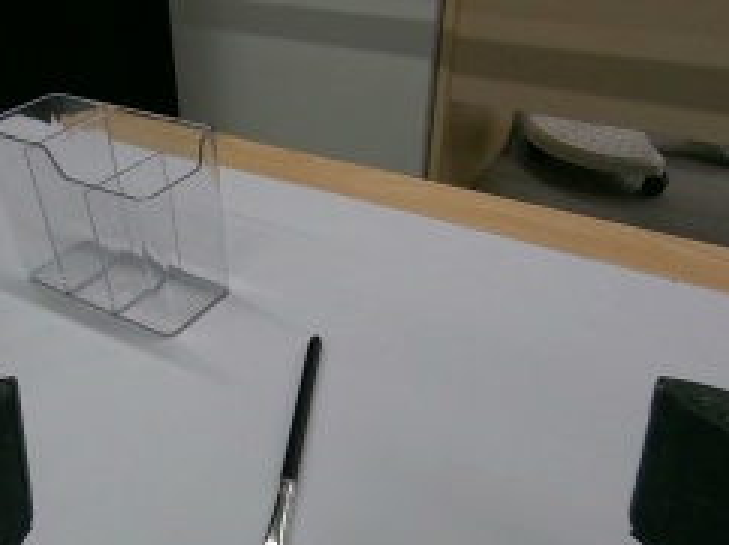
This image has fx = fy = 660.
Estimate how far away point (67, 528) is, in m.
0.273
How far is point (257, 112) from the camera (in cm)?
171.1
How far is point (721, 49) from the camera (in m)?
1.141
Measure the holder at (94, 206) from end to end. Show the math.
Actual size ≈ 12.1 cm
Edges: (95, 103), (112, 310)
Size in the image = sqrt((112 - 95)^2 + (310 - 103)^2) = 208 px
